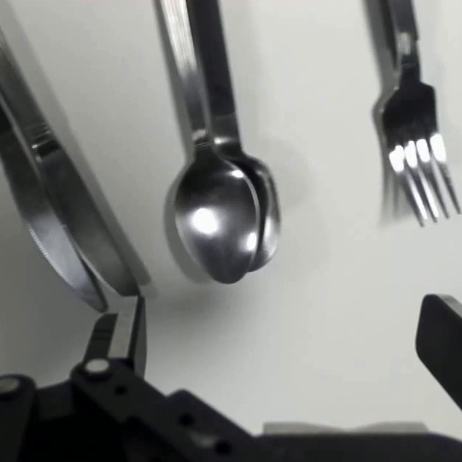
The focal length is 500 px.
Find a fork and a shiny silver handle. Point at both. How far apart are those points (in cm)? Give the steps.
Fork: pixel (406, 114), depth: about 23.9 cm
Shiny silver handle: pixel (192, 98), depth: about 23.4 cm
Offset in the image plane: about 10.2 cm
Depth offset = 23.9 - 23.4 = 0.5 cm
Distance = sqrt(offset in the image plane^2 + depth offset^2) = sqrt(10.2^2 + 0.5^2) = 10.2 cm
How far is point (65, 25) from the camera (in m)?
0.218
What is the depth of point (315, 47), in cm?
22.9
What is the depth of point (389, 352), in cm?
31.3
